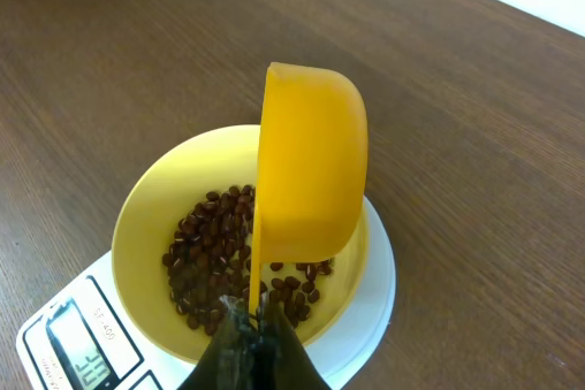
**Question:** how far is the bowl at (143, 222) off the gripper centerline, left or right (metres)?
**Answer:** 0.062 m left

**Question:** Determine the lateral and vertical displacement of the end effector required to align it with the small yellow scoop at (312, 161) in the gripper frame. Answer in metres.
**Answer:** 0.015 m right, then 0.030 m up

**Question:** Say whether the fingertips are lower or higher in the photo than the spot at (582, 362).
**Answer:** higher

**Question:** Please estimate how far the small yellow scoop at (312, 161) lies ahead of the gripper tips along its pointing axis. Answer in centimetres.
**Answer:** ~3.3 cm

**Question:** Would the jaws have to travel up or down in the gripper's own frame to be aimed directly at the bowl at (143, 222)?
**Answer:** down

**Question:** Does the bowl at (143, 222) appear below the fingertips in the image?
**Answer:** no

